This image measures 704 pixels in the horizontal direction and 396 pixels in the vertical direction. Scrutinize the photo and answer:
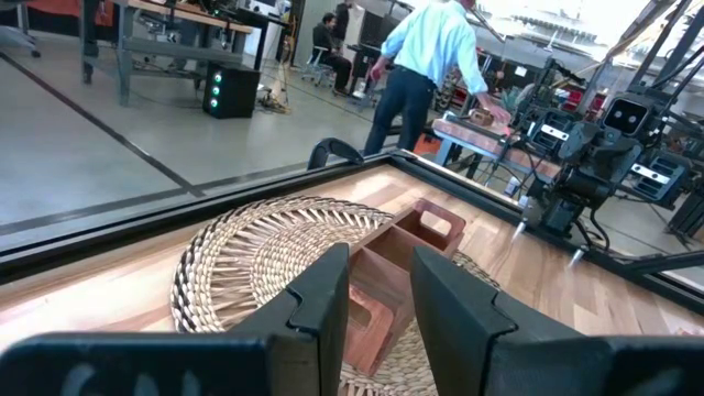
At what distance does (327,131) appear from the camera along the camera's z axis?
4.046 meters

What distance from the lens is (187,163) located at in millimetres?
2436

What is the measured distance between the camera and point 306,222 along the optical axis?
464 millimetres

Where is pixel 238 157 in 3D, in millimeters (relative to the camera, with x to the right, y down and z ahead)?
(-898, -334, 2748)

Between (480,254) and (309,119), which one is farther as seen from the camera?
(309,119)

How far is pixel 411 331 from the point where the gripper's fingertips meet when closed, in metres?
0.256

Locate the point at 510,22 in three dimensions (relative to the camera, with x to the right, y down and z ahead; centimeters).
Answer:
(191.2, -218.3, 431.8)

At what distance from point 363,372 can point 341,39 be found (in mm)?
5006

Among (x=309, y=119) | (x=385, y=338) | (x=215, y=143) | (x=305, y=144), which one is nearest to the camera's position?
(x=385, y=338)

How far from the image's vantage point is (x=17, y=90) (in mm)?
2720

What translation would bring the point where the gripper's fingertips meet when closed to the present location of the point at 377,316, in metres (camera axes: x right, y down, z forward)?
(0.008, 0.070, 0.167)

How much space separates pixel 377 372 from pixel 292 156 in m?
2.912

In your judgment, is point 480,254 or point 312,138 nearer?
point 480,254

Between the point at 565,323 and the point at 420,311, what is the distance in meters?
0.430

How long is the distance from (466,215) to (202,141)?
8.687 feet

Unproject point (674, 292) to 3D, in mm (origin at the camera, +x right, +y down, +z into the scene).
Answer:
(540, 153, 594)

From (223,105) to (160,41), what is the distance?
0.748 meters

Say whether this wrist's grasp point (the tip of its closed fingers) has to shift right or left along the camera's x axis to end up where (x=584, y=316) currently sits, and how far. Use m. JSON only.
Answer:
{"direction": "right", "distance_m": 0.290}

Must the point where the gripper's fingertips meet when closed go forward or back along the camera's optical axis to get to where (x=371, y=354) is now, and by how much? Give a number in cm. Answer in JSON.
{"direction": "forward", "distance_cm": 17.8}

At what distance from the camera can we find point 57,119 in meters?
2.485

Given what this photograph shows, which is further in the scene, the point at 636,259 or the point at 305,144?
the point at 305,144

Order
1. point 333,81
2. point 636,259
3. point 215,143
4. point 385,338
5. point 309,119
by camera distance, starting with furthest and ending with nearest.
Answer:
point 333,81 > point 309,119 > point 215,143 > point 636,259 > point 385,338

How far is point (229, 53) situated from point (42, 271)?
12.053 feet

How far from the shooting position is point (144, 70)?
338.3cm

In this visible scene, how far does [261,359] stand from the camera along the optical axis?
3.5 centimetres

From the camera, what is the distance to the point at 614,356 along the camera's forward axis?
3.6 centimetres

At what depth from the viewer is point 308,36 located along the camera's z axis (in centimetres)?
494.5
